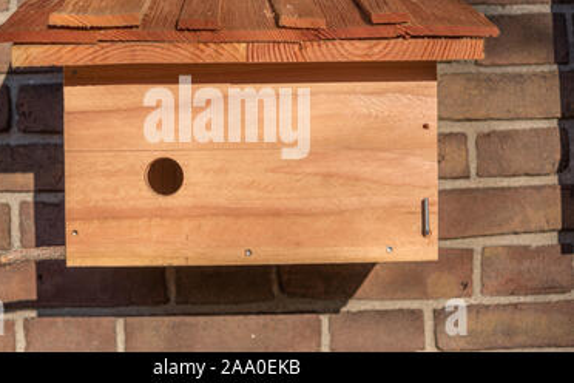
1. How far away does the wooden birdhouse near (249, 116) sit from the point where this was shot (metres)? Number only.
0.885
2. Check whether the birdhouse roof near (249, 19) lies at a greater depth than the single red brick near (224, 334).
no
3. Which is further into the scene, pixel (190, 252) or pixel (562, 292)?
pixel (562, 292)
